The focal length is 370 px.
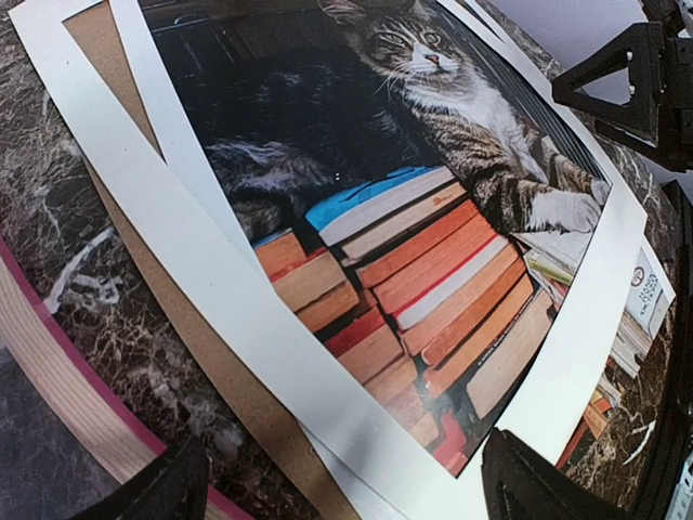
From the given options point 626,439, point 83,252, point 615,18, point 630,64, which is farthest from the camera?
point 615,18

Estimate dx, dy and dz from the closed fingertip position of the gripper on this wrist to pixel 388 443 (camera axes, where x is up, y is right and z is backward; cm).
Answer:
(-1.4, 1.7, -3.5)

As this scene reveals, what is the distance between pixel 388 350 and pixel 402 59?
0.563 feet

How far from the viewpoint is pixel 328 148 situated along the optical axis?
163 mm

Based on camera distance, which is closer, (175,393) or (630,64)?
(175,393)

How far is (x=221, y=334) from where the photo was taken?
0.122 m

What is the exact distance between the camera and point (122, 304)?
11.8cm

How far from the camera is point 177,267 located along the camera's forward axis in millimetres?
125

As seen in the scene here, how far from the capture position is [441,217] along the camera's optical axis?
170mm

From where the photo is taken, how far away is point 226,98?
155 mm

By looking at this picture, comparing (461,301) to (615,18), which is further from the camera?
(615,18)

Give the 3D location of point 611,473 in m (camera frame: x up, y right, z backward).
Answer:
(-0.132, 0.170, -0.160)

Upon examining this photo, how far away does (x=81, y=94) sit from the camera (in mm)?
131

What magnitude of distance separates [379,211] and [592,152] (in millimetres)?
218

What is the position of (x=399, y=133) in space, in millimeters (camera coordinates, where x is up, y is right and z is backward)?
(65, 31, -179)

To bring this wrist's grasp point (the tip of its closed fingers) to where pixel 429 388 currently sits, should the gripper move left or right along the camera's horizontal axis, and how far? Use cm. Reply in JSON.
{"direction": "right", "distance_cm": 3.4}

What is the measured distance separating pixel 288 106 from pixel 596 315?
21.0 centimetres

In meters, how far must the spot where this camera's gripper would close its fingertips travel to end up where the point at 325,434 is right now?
0.031

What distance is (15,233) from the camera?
11.0 centimetres

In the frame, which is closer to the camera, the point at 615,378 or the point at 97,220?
the point at 97,220

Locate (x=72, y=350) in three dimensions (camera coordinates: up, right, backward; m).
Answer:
(-0.032, -0.095, -0.107)

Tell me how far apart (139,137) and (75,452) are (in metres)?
0.125

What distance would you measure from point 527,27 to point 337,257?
0.364 metres

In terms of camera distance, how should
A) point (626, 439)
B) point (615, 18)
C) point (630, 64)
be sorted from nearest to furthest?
point (630, 64), point (626, 439), point (615, 18)

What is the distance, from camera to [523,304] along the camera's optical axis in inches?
6.67

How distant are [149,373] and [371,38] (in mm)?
215

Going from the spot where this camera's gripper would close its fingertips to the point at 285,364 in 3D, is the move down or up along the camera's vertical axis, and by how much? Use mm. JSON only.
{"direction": "up", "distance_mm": 18}
